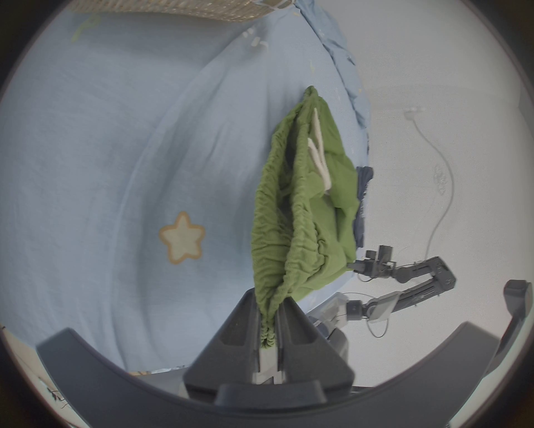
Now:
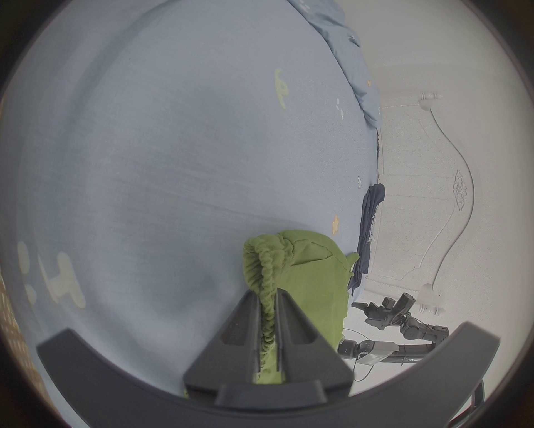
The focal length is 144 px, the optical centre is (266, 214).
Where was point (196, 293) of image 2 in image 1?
[290, 95]
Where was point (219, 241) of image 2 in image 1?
[297, 89]
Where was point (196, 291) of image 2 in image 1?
[290, 94]
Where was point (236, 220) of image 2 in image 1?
[302, 89]
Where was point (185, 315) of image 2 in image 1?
[285, 98]
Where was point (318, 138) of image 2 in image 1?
[326, 95]
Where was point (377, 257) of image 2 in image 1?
[371, 238]
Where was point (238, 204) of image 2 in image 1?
[302, 86]
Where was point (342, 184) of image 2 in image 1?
[340, 131]
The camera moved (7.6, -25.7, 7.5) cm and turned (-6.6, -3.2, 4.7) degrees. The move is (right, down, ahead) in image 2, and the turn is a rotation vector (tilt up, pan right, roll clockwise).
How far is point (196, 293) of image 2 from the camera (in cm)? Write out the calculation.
Same point in image 1: (290, 95)
Lens distortion: too large to triangulate
Estimated depth ~ 8.3 cm
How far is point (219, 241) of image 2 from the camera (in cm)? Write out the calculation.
Same point in image 1: (297, 89)
Lens distortion: too large to triangulate
Estimated depth ~ 9.3 cm
